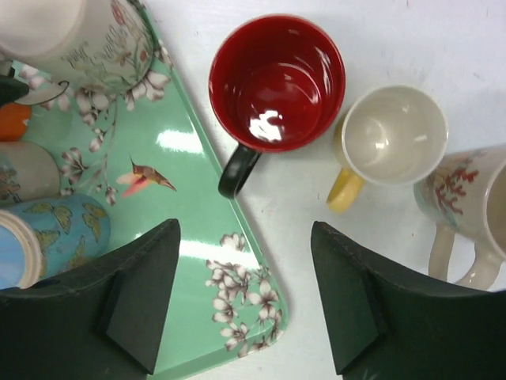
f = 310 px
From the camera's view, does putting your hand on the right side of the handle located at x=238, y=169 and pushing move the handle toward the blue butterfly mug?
yes
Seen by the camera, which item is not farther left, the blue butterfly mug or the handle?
the handle
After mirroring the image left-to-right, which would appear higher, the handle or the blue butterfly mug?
the handle
